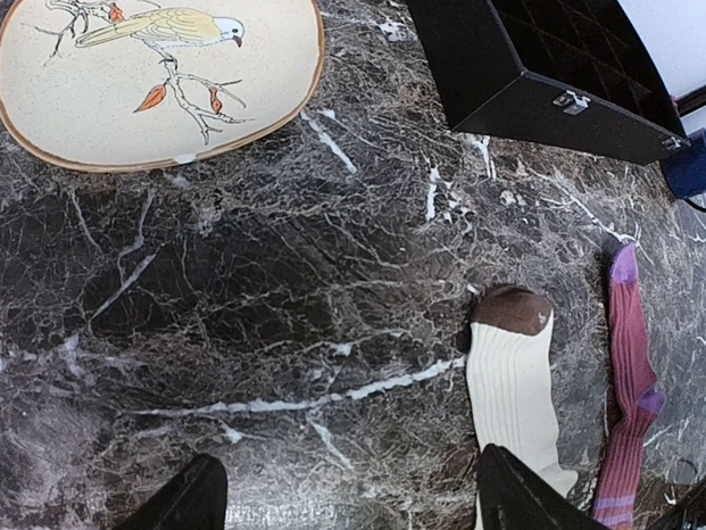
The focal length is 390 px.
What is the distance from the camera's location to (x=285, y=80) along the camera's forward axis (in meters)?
0.20

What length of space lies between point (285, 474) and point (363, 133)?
0.656ft

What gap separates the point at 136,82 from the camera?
173 mm

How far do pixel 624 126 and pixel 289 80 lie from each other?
11.47 inches

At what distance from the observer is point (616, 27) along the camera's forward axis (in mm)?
378

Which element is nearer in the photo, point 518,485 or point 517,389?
point 518,485

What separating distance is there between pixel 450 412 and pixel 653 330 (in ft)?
0.97

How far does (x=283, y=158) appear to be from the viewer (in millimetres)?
210

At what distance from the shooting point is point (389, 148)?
240mm

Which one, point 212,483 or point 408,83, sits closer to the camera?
point 212,483

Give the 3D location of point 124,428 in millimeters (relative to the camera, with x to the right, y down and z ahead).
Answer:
(-106, 76, 150)

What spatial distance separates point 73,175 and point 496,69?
0.823 ft

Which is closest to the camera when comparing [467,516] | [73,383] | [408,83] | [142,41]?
[73,383]

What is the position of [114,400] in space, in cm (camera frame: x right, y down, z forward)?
(-11.1, 6.3, 15.1)

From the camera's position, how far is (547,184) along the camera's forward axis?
0.30m

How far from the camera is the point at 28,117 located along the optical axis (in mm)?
138

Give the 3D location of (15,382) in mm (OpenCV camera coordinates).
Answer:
(-160, 56, 131)

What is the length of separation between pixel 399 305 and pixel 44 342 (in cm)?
18.8

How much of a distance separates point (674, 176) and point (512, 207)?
0.39 m

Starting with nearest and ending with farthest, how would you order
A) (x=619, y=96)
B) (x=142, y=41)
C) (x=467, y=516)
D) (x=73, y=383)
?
(x=73, y=383)
(x=142, y=41)
(x=467, y=516)
(x=619, y=96)

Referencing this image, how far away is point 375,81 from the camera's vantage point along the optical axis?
24.8cm

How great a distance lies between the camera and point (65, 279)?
152 millimetres

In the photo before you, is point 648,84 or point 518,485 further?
point 648,84
